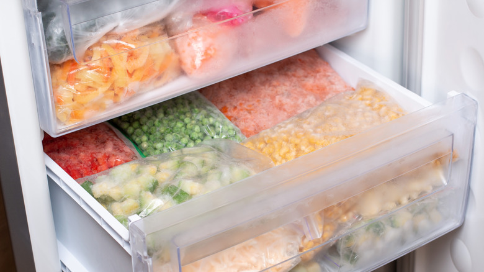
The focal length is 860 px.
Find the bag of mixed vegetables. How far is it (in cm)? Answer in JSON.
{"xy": [172, 178], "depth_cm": 93.5}
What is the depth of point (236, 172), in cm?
94.5
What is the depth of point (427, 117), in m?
0.958
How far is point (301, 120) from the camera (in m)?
1.054
